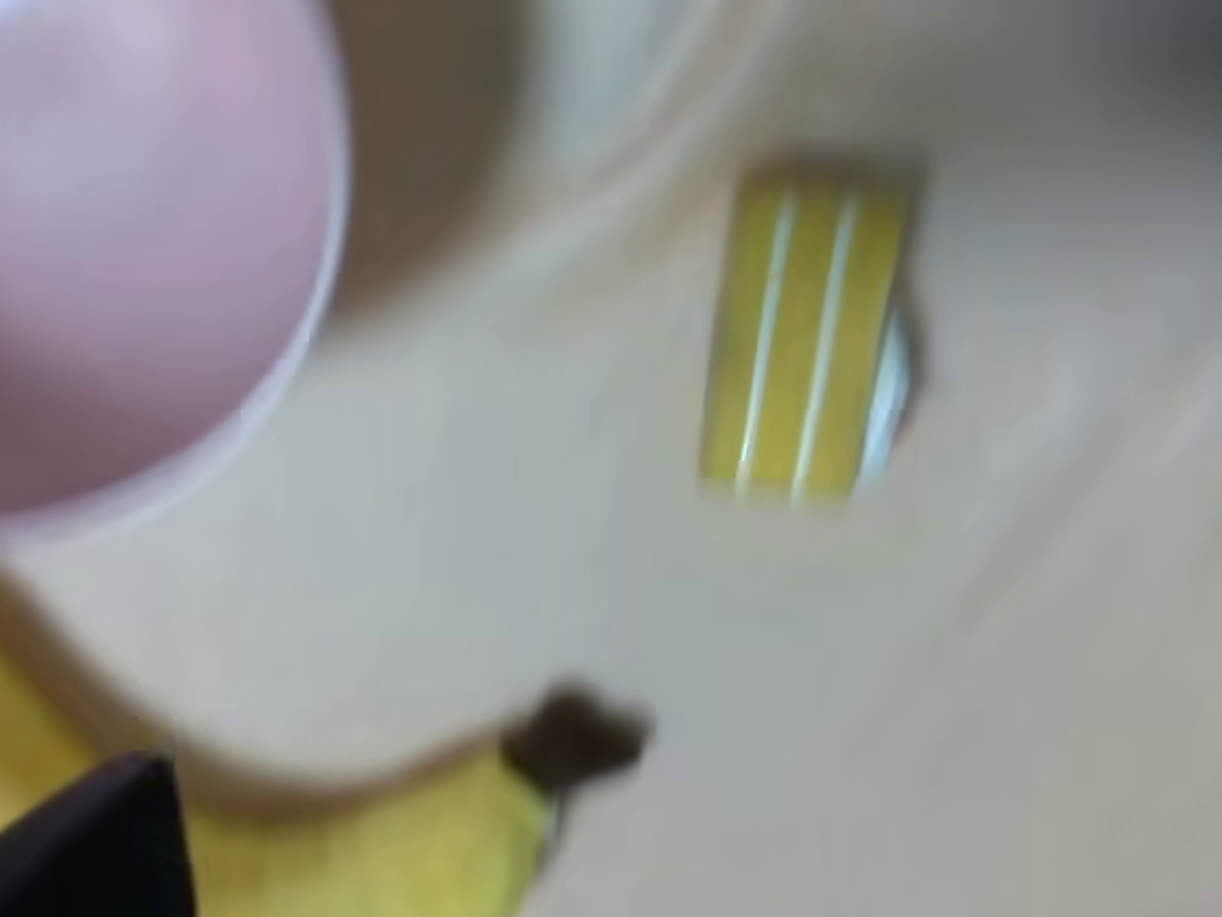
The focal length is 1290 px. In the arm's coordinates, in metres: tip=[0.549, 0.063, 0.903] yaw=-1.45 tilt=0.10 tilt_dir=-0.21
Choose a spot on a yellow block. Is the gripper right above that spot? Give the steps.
Yellow block: at (809, 384)
Where the gripper would land: (648, 420)
Gap right in the image ≈ 0.032 m
Gap up in the image ≈ 0.013 m
Image right, in the arm's axes = (cos(yaw), sin(yaw)) = (cos(-1.45), sin(-1.45)) = (0.121, -0.993)
Image up, in the arm's axes = (-sin(yaw), cos(yaw)) = (0.993, 0.121)
Move = gap right × image right + gap up × image up = 0.032 × (0.121, -0.993) + 0.013 × (0.993, 0.121) = (0.017, -0.030) m
Goal = tip + move = (0.549, 0.063) + (0.017, -0.030) = (0.566, 0.033) m
Length of the move = √(0.017² + (-0.030)²) = 0.034 m
Lined up (within 0.02 m)? 0.034 ≥ 0.02, so no
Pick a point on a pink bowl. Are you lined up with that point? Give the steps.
Pink bowl: at (161, 139)
Where the gripper would land: (648, 420)
Gap right in the image ≈ -0.097 m
Gap up in the image ≈ 0.060 m
Image right, in the arm's axes = (cos(yaw), sin(yaw)) = (cos(-1.45), sin(-1.45)) = (0.121, -0.993)
Image up, in the arm's axes = (-sin(yaw), cos(yaw)) = (0.993, 0.121)
Move = gap right × image right + gap up × image up = -0.097 × (0.121, -0.993) + 0.060 × (0.993, 0.121) = (0.048, 0.104) m
Goal = tip + move = (0.549, 0.063) + (0.048, 0.104) = (0.597, 0.167) m
Length of the move = √(0.048² + 0.104²) = 0.115 m
Lined up (within 0.02 m)? 0.115 ≥ 0.02, so no
